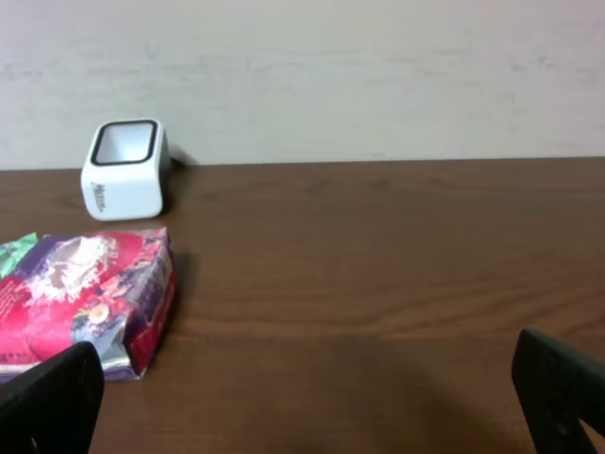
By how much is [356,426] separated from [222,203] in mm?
324

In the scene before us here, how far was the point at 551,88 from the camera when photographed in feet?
1.796

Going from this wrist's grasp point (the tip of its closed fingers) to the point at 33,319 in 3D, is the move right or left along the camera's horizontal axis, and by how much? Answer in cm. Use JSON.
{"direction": "left", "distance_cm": 17.5}

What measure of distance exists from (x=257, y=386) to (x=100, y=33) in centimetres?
48.9

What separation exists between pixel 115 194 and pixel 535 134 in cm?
56.5

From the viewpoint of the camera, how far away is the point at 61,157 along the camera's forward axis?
610 mm

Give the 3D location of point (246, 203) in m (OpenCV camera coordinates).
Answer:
(-0.069, -0.029, 0.505)

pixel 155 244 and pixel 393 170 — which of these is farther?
pixel 393 170

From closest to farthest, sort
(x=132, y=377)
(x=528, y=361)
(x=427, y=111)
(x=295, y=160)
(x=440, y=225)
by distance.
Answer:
(x=528, y=361) < (x=132, y=377) < (x=440, y=225) < (x=427, y=111) < (x=295, y=160)

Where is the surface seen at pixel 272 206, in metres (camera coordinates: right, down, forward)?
(-0.036, -0.025, 0.496)

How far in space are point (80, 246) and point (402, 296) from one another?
0.270 m

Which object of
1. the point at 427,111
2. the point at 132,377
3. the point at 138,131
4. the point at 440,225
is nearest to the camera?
the point at 132,377

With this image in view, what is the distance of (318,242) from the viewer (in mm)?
429

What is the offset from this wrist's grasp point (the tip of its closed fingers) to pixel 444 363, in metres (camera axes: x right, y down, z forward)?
(0.102, 0.063, 0.197)

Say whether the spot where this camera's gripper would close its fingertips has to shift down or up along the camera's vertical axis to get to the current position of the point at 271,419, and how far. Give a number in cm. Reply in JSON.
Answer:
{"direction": "down", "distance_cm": 8.8}

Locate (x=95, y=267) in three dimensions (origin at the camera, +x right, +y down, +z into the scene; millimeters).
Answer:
(-152, 30, 298)

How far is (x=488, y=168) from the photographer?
0.573m

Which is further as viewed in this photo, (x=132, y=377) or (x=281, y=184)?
(x=281, y=184)

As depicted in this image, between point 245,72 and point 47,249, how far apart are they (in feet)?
1.096

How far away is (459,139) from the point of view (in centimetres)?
58.7

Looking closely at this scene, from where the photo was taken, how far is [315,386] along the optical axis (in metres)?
0.280

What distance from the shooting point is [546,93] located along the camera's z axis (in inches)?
21.72

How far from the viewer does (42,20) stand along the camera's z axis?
0.513m

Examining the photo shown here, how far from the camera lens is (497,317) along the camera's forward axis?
1.077 ft

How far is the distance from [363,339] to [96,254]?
8.45 inches

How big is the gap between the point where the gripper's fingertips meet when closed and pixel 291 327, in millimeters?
237

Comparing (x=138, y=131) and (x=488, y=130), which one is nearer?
(x=138, y=131)
